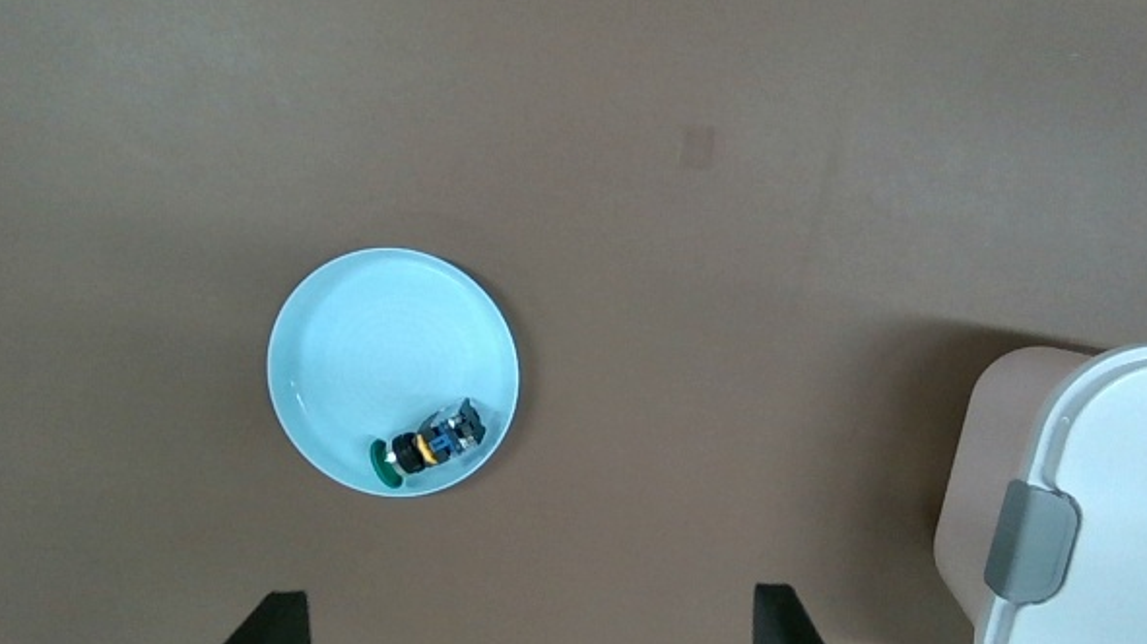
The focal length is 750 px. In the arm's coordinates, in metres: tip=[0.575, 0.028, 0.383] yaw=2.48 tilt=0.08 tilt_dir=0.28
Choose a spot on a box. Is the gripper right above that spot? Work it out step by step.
Box: pixel (1122, 565)
Going straight down, the gripper lands at: (596, 319)
Offset right in the picture ~ 0.287 m
Offset up in the picture ~ -0.114 m
Picture right, in the arm's axes = (cos(yaw), sin(yaw)) = (cos(2.48), sin(2.48)) = (-0.789, 0.614)
Picture up, in the arm's axes = (-sin(yaw), cos(yaw)) = (-0.614, -0.789)
Move = offset right * picture right + offset up * picture up = 0.287 * (-0.789, 0.614) + (-0.114) * (-0.614, -0.789) = (-0.156, 0.266) m
Target = tip + move = (0.575, 0.028) + (-0.156, 0.266) = (0.419, 0.294) m
Distance to move = sqrt((-0.156)**2 + 0.266**2) = 0.308 m
Lined up (within 0.02 m)? 0.308 >= 0.02, so no
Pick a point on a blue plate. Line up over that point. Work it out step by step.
Blue plate: pixel (375, 332)
Going straight down, the gripper lands at: (596, 319)
Offset right in the picture ~ -0.165 m
Offset up in the picture ~ -0.007 m
Picture right, in the arm's axes = (cos(yaw), sin(yaw)) = (cos(2.48), sin(2.48)) = (-0.789, 0.614)
Picture up, in the arm's axes = (-sin(yaw), cos(yaw)) = (-0.614, -0.789)
Move = offset right * picture right + offset up * picture up = -0.165 * (-0.789, 0.614) + (-0.007) * (-0.614, -0.789) = (0.134, -0.096) m
Target = tip + move = (0.575, 0.028) + (0.134, -0.096) = (0.709, -0.068) m
Distance to move = sqrt(0.134**2 + (-0.096)**2) = 0.165 m
Already lined up (within 0.02 m)? 0.165 >= 0.02, so no
